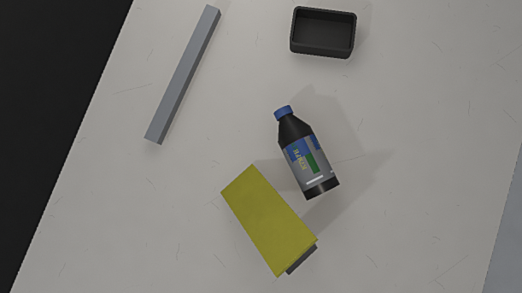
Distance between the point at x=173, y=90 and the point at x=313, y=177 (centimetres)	27.5 cm
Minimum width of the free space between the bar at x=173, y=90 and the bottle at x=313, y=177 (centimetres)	16.0 cm
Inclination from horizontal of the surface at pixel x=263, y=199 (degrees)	38°
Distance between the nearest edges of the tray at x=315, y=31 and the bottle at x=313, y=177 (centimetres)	10.3 cm
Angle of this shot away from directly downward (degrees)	10°
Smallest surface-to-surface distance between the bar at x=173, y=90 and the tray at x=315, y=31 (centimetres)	12.8 cm
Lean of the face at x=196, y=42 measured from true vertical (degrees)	89°
